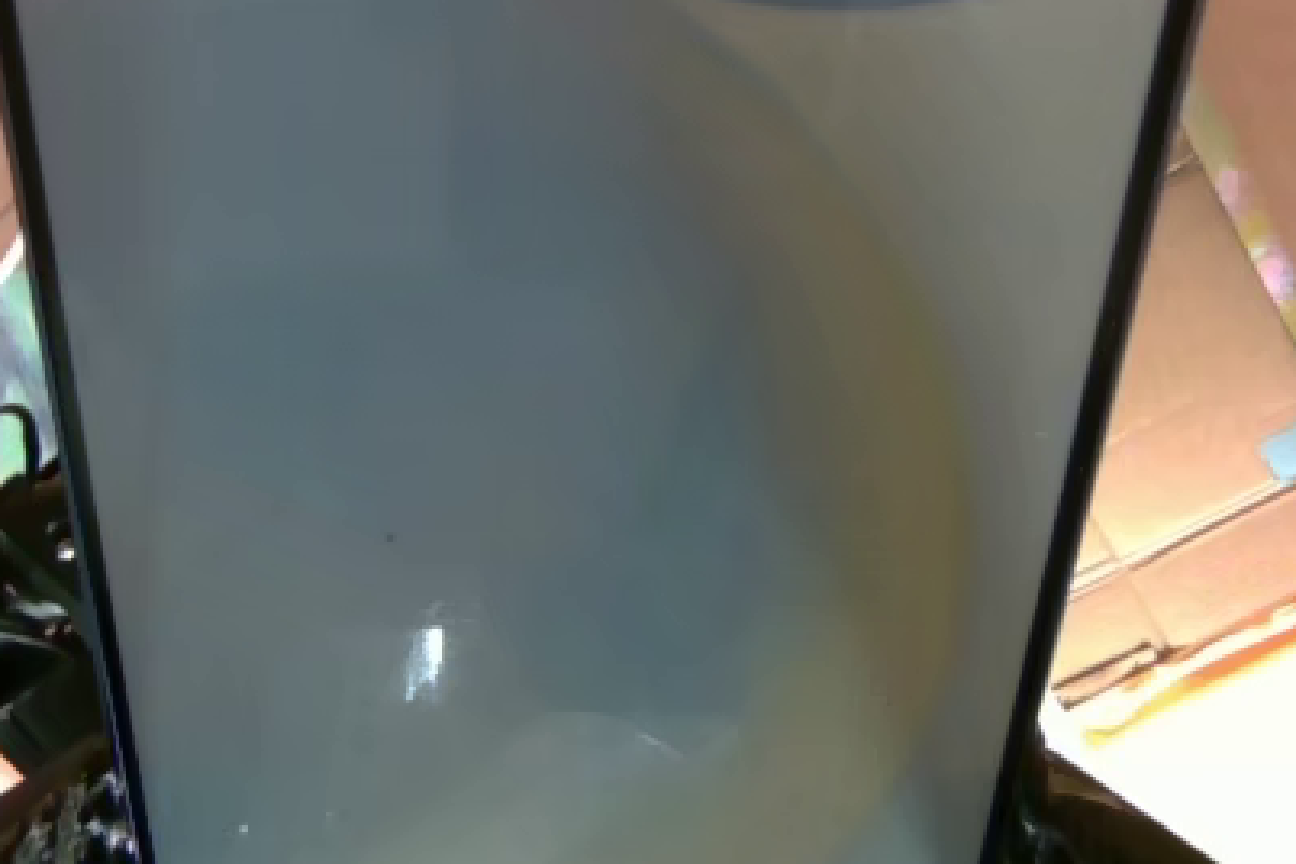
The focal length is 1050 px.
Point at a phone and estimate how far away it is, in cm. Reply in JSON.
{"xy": [588, 162], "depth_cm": 6.9}
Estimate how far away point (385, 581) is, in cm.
7.8
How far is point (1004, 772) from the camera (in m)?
0.089
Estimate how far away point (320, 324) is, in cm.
7.1
